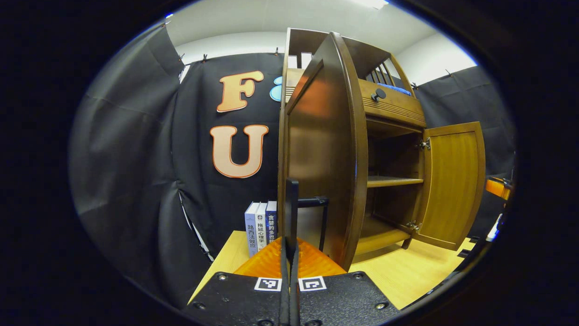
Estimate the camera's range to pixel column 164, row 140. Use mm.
About 589 mm
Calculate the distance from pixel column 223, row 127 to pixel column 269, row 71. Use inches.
About 19.2 in
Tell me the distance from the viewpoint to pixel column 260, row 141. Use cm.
About 74.1 cm
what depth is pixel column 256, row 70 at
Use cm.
About 75.8 cm
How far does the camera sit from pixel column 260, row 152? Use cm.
About 74.9 cm
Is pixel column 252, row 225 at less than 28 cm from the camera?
Nope
